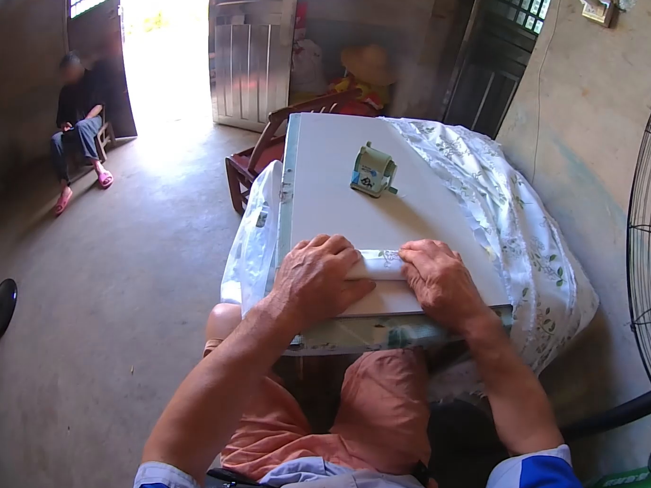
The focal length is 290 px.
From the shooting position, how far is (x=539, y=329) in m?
0.369

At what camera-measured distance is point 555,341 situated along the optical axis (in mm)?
387

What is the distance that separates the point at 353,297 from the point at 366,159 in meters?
0.248

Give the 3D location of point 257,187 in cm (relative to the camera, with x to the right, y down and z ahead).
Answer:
(-16.0, -13.1, 66.1)

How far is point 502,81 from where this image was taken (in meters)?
1.365

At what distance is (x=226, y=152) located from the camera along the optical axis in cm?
168.1

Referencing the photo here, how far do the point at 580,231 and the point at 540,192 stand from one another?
0.615 feet

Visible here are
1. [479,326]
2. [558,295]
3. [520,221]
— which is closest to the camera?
[479,326]

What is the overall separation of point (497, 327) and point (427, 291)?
0.103 meters

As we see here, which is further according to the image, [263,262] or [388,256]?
[263,262]

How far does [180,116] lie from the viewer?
6.157 ft

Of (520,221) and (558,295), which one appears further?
(520,221)

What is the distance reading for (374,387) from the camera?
0.517 m

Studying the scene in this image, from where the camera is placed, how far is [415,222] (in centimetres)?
49.3

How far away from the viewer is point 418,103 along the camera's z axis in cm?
164.2

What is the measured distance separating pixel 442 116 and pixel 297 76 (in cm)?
93.4

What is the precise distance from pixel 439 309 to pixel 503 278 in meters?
0.162

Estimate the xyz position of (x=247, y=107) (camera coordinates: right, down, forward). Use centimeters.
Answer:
(-51.8, -87.6, 168.7)

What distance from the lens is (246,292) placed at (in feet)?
1.668

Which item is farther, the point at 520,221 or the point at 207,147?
the point at 207,147

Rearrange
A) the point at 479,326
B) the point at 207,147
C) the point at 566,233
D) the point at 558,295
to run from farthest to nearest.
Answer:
1. the point at 207,147
2. the point at 566,233
3. the point at 558,295
4. the point at 479,326

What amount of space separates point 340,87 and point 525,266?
165.6 centimetres

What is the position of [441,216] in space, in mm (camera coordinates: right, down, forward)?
(234, -58, 559)
